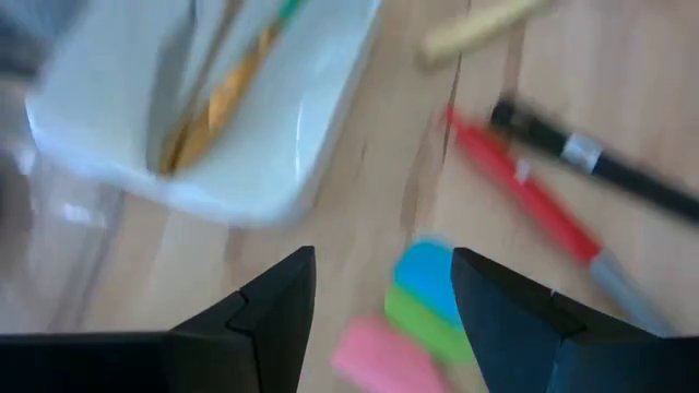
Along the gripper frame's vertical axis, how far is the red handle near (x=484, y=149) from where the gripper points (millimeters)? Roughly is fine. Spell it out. Up: eight millimetres.
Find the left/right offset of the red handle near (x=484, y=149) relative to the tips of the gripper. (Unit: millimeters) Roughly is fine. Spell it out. Right: seventy-six millimetres.
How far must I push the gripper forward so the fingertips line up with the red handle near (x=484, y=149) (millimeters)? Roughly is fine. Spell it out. One hundred thirty-two millimetres.
